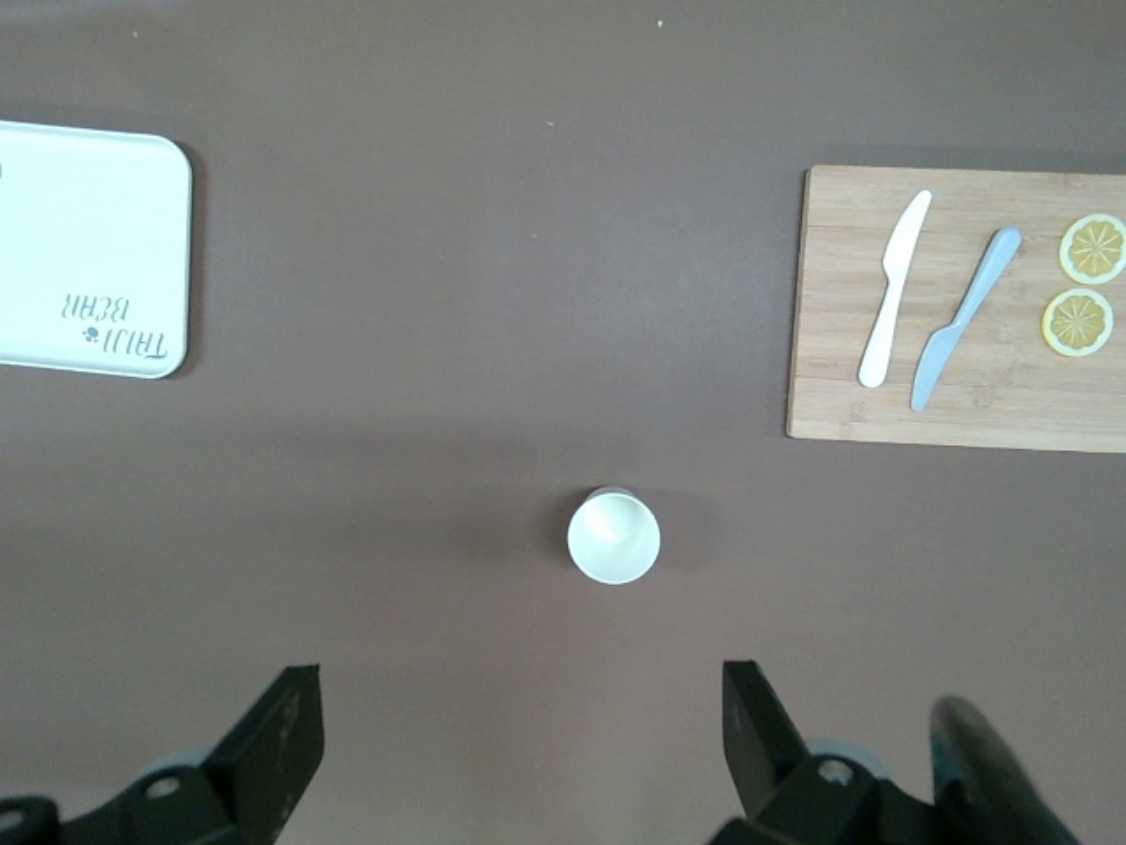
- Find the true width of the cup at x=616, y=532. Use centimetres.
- 7.4 cm.
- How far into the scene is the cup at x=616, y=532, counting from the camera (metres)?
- 0.565 m.
